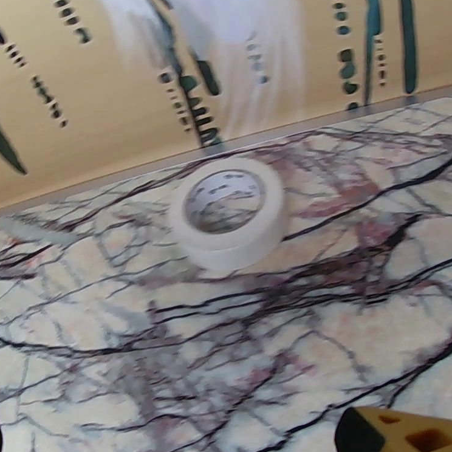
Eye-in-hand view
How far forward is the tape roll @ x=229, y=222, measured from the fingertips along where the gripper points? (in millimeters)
289 millimeters.
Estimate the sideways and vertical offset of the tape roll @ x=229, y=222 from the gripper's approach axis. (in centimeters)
Right 5.3 centimeters, then down 11.4 centimeters.
